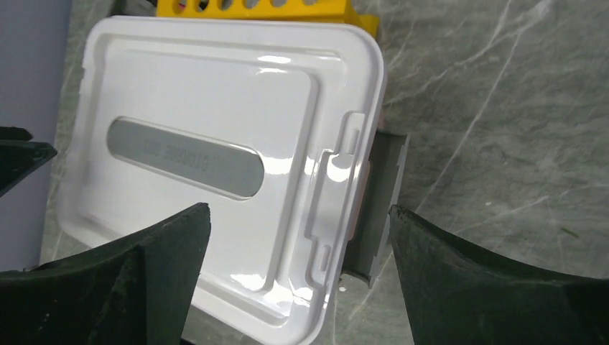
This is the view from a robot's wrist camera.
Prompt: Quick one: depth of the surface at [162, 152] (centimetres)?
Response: 24.7 centimetres

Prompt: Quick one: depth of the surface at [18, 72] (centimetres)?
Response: 54.8 centimetres

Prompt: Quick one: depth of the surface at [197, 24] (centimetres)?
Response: 23.6 centimetres

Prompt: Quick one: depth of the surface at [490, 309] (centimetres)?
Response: 6.4 centimetres

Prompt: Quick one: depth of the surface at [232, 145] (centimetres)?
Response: 22.0 centimetres

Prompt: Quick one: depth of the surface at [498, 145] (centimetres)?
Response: 28.6 centimetres

